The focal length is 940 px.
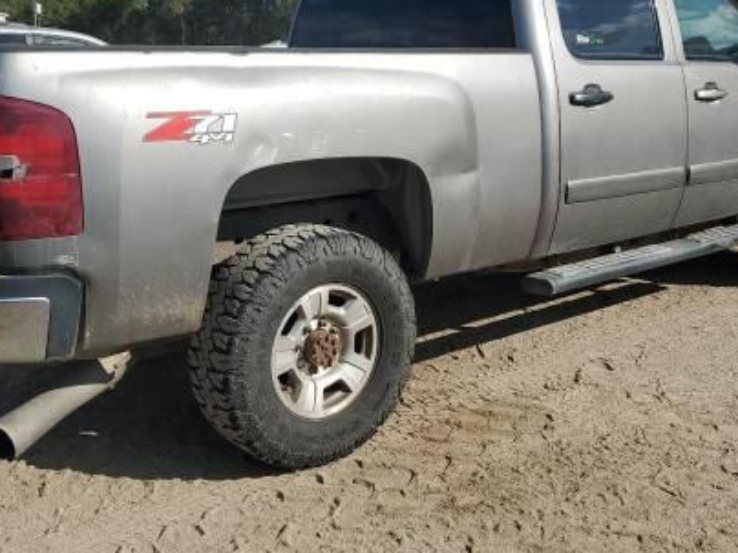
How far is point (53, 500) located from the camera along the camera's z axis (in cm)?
326

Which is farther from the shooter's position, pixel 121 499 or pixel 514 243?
pixel 514 243

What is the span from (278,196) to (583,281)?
4.81 feet

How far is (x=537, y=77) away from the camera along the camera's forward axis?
385cm

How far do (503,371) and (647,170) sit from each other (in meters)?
1.16

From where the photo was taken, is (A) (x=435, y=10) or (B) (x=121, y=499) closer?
(B) (x=121, y=499)

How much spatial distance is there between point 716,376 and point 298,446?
2015mm

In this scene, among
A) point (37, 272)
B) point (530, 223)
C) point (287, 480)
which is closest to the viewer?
point (37, 272)

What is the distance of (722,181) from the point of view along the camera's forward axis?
16.0 feet

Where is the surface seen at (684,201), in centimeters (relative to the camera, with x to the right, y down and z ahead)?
(159, -38, 470)

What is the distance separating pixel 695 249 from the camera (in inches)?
185

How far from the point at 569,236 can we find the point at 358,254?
1.26 metres

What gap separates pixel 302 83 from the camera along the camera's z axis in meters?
3.15

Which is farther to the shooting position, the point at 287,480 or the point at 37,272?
the point at 287,480

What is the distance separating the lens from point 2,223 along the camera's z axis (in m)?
2.73

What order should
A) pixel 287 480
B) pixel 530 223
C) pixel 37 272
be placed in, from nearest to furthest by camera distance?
pixel 37 272, pixel 287 480, pixel 530 223

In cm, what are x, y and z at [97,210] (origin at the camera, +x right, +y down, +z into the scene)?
(-80, -19, 278)

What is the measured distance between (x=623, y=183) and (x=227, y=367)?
2138mm

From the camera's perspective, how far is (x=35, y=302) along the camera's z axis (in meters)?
2.75

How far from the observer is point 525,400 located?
13.1ft

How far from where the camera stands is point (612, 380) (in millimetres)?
4184

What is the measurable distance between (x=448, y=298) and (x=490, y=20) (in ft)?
6.27

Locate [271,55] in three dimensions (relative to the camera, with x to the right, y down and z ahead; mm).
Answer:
(-327, -740, 3124)
